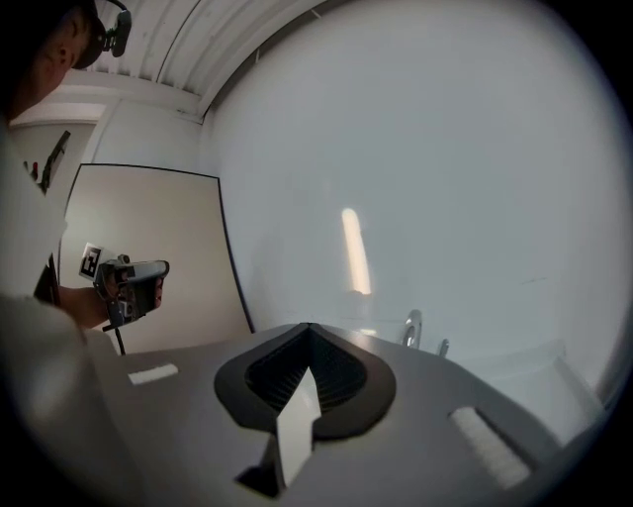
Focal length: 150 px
| point <250, 298>/point <443, 220> closer to camera | point <443, 220> |
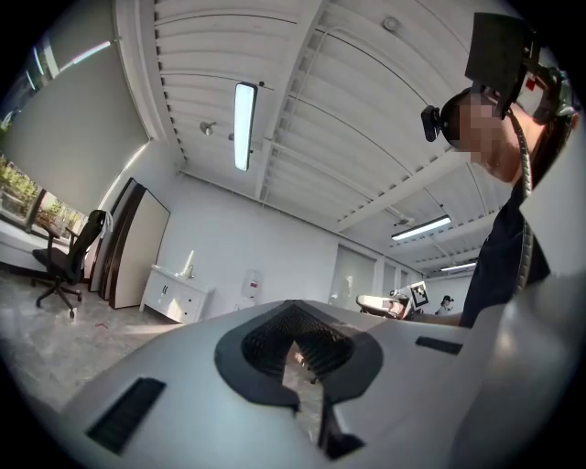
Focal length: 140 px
| point <371, 197>/point <273, 115> closer to camera | point <273, 115> |
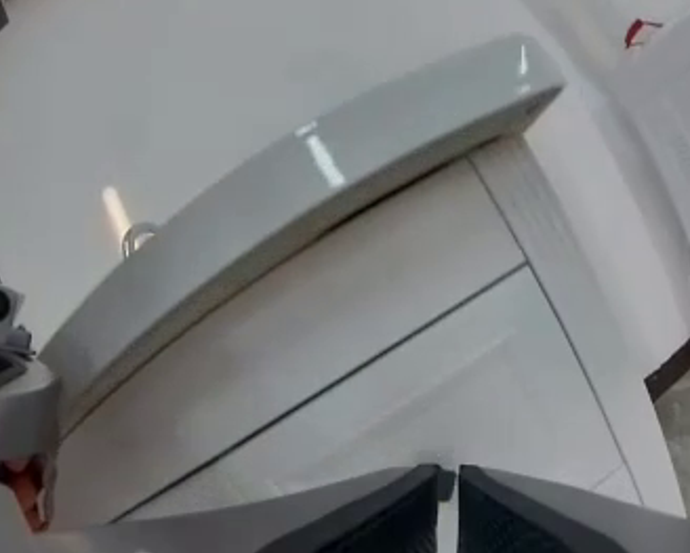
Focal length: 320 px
| point <440, 13>/point <285, 217> closer to camera | point <285, 217> |
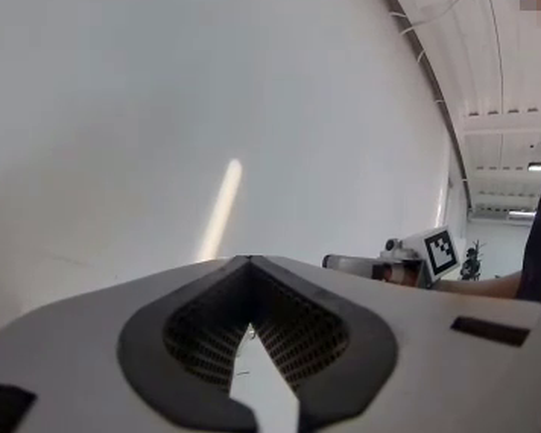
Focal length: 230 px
| point <397, 181>/point <432, 251> closer to camera | point <432, 251> |
